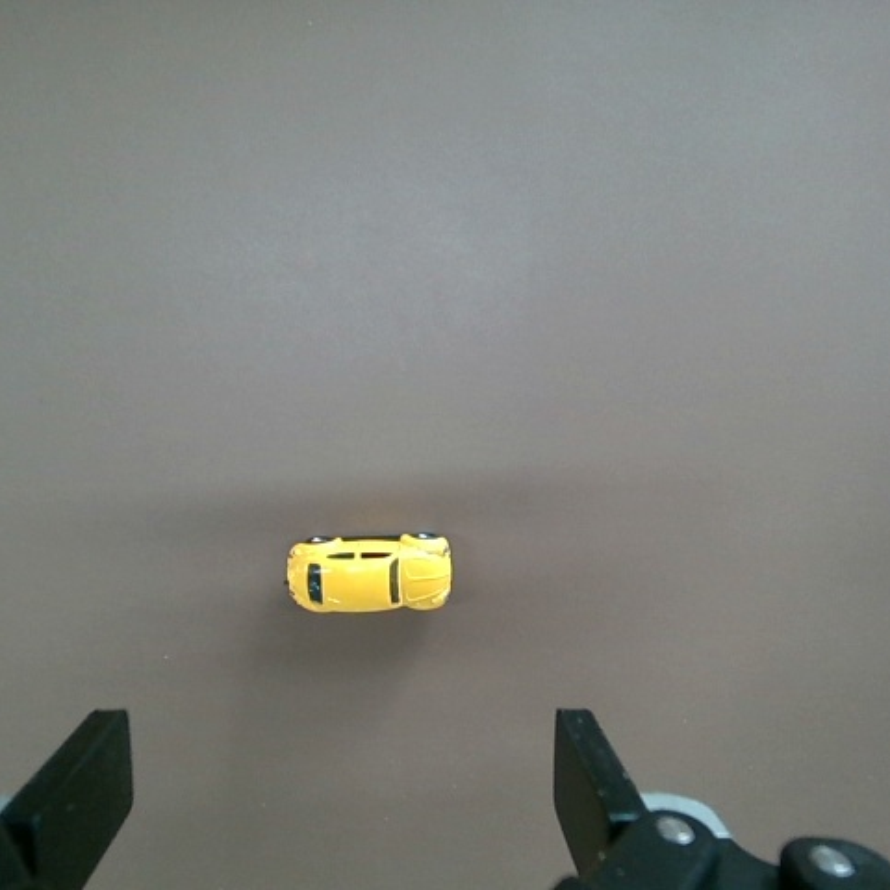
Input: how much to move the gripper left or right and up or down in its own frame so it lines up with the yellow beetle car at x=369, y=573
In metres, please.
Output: left 0.002; down 0.035
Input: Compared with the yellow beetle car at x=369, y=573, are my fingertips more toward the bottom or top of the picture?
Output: bottom
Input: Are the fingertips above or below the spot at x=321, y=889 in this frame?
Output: above
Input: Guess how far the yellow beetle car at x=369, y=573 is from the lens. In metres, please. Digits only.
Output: 0.438
